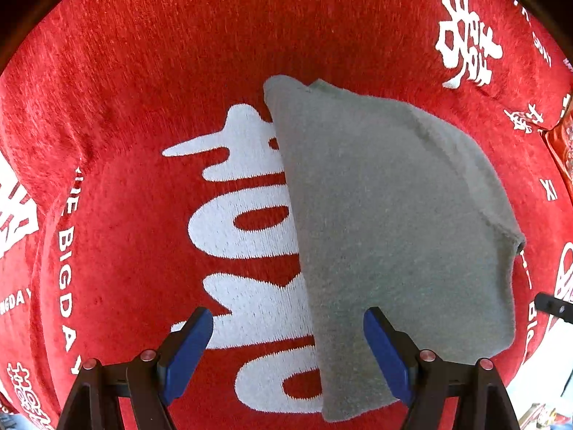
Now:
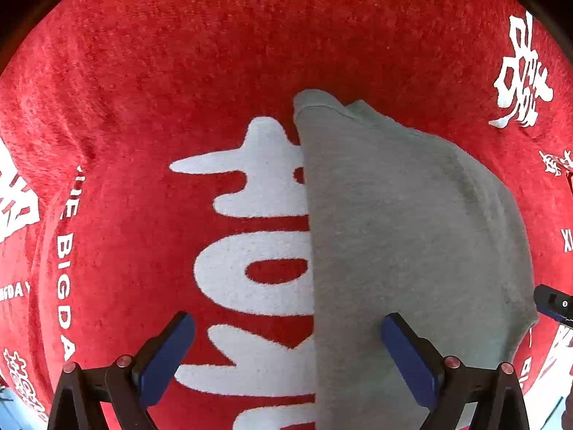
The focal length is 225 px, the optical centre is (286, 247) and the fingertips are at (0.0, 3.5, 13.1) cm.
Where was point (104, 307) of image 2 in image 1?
[104, 284]
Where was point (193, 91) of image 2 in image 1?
[179, 86]
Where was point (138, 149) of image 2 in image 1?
[133, 143]
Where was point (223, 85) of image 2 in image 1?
[203, 79]
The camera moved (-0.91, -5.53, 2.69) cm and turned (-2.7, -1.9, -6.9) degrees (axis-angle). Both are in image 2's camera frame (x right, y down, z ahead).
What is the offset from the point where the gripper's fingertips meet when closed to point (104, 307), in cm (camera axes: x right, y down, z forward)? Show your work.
In image 1: (104, 284)
Lens distortion: too large to triangulate
Depth by eye ≈ 18.1 cm
Right of the camera ≈ -20.1 cm
Down from the camera ≈ 6.7 cm
Offset = (right, down, depth) - fingertips = (-20.1, 6.7, 18.1) - (0.0, 3.5, 13.1) = (-20.1, 3.2, 5.0) cm
Is that point where the fingertips would close? no
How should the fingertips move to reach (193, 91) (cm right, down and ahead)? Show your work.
In image 1: (179, 86)
Lens distortion: too large to triangulate
Depth by eye ≈ 19.5 cm
Right of the camera ≈ -10.6 cm
Down from the camera ≈ -17.8 cm
Offset = (right, down, depth) - fingertips = (-10.6, -17.8, 19.5) - (0.0, 3.5, 13.1) = (-10.6, -21.3, 6.4) cm
Is that point where the fingertips would close? no
